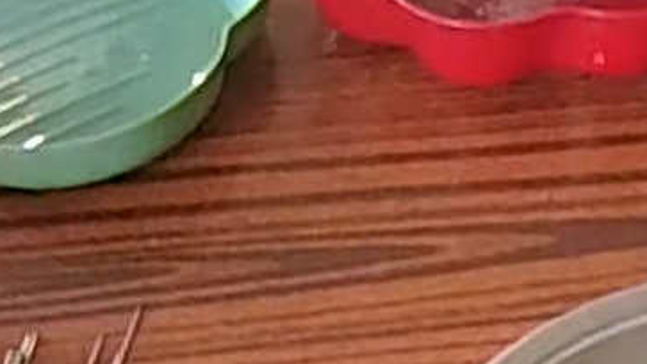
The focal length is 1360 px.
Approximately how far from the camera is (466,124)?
557 millimetres

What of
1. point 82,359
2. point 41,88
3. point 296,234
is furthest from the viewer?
point 41,88

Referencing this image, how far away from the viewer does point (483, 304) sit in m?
0.471

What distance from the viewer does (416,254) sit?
19.41 inches

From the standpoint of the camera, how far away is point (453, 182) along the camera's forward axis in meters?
0.525

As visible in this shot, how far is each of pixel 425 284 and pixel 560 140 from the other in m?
0.106

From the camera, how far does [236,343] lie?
1.519 ft

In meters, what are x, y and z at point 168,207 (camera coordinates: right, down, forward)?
(-0.060, 0.010, 0.525)

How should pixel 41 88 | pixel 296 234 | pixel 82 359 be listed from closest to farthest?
pixel 82 359 < pixel 296 234 < pixel 41 88

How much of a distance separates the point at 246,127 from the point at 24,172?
9.4cm

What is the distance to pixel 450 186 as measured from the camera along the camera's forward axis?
1.724 ft

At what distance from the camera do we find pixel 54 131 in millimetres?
559

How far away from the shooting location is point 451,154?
21.32 inches

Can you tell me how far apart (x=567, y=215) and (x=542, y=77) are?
0.302 ft

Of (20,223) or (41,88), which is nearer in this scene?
(20,223)

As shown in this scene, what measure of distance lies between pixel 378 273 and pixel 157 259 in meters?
0.082

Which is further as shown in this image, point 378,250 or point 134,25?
point 134,25

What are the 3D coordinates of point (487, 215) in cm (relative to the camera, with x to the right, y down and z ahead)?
(6.1, 1.2, 50.8)

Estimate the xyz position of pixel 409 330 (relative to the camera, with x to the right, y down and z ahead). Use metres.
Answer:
(0.029, 0.050, 0.463)

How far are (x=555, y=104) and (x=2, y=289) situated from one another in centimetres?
23.8

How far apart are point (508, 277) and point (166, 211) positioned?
0.134 meters

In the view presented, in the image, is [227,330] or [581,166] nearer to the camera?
[227,330]

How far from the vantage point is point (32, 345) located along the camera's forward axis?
465 mm
